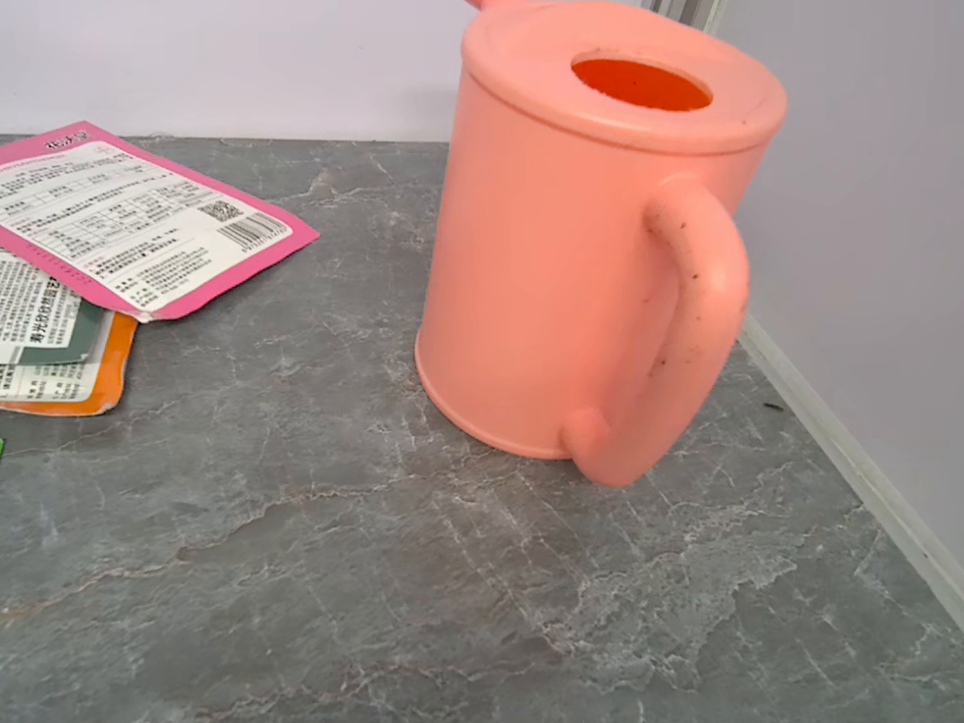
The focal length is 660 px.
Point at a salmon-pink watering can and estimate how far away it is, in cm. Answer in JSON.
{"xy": [616, 118], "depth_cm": 17.0}
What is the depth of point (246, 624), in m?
0.19
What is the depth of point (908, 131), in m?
0.29
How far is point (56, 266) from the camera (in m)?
0.28
